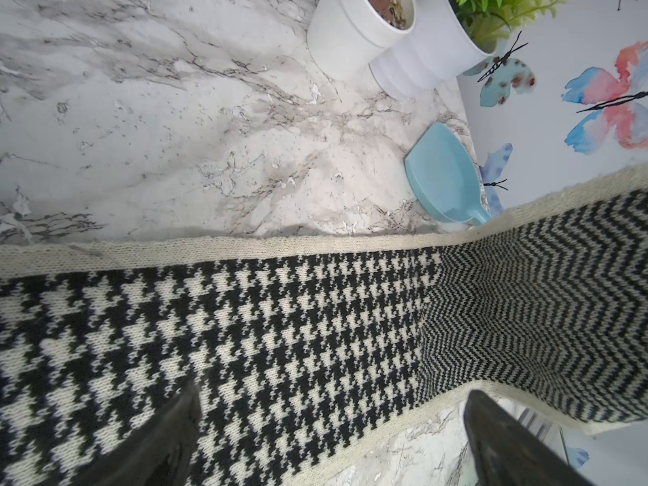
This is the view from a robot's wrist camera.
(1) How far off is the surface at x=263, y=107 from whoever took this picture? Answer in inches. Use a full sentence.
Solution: The distance between the lens and the surface at x=263, y=107 is 10.3 inches.
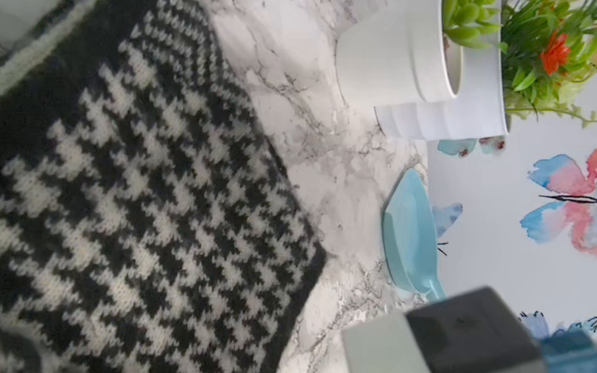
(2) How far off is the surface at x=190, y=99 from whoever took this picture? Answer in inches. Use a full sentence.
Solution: The distance between the lens and the surface at x=190, y=99 is 8.4 inches.
